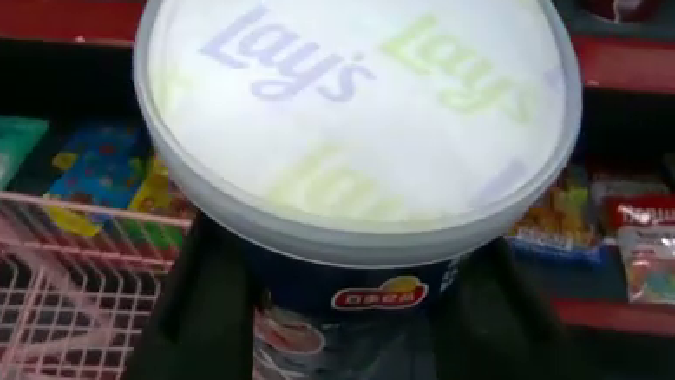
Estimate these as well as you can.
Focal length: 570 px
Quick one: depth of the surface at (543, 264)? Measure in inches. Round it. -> 32 inches.
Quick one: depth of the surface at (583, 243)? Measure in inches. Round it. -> 32 inches.
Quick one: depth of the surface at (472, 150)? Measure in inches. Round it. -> 3 inches.
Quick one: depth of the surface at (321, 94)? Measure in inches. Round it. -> 3 inches.
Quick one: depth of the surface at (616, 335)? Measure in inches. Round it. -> 47 inches.
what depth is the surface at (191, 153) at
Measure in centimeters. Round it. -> 7 centimeters.
